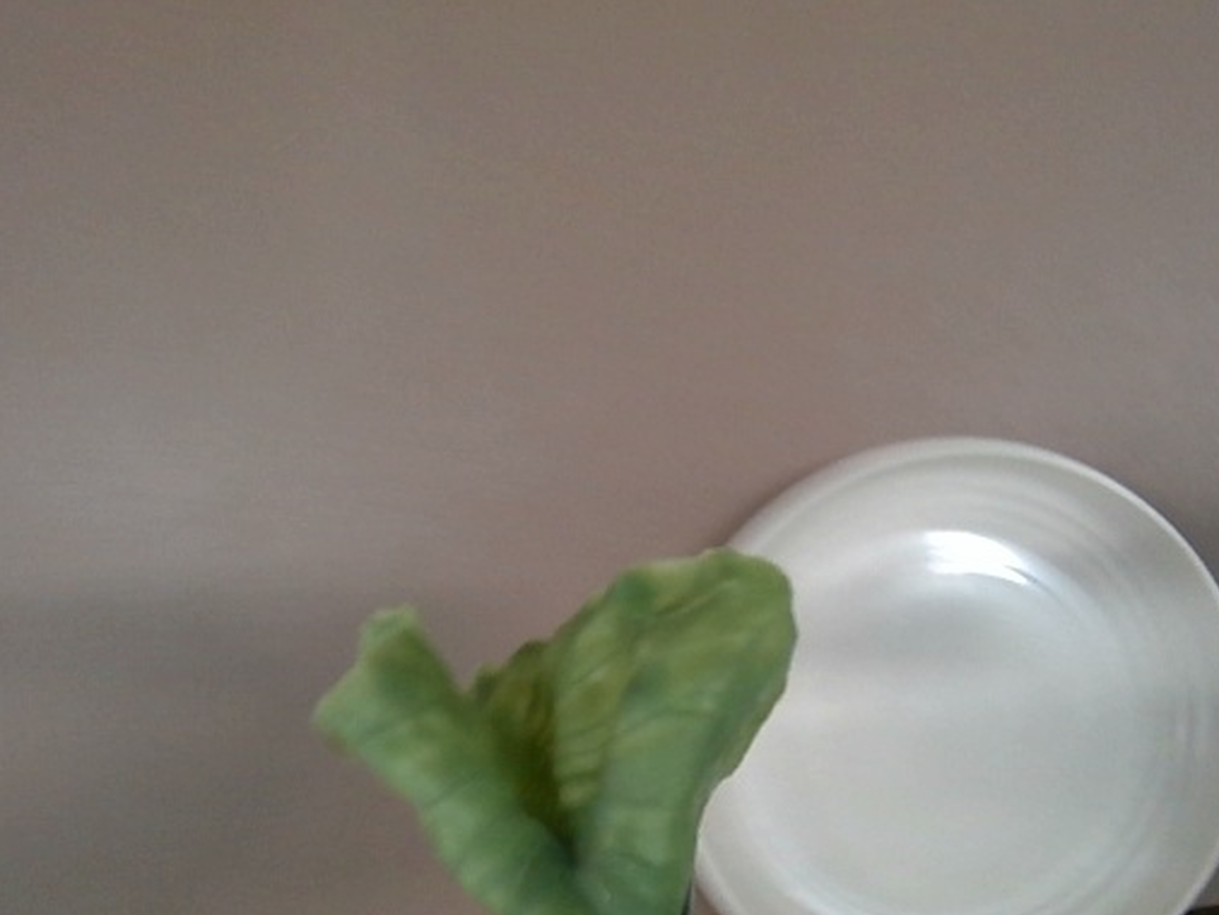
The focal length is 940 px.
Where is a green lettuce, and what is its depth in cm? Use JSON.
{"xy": [557, 778], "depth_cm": 13.5}
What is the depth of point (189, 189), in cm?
32.1
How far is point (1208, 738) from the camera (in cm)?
32.1
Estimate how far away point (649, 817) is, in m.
0.126
